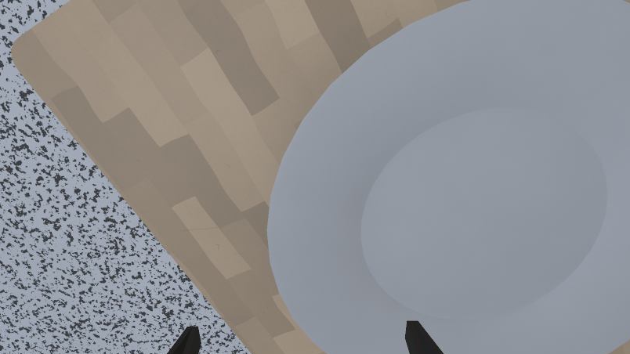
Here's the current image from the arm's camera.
Input: What lateral offset separates the plate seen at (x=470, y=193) from the gripper's fingertips? Answer in a sentence.
Output: The off-center distance of the plate from the gripper centerline is 7 centimetres right.
Input: How far does the TCP still need to travel forward to reach the level of the plate? Answer in a sentence.
Output: The gripper's remaining advance to be level with the plate is 6 centimetres.
Input: I'm the arm. In my wrist camera, how far is the plate above or below where I'm pointing? Answer in a sentence.
Output: Measured in the wrist cam image, the plate's vertical distance from the end effector's aim line is 2 centimetres up.
Input: Along the gripper's pointing direction, would point (x=2, y=177) lie beyond a 2.9 centimetres advance?
Output: Yes
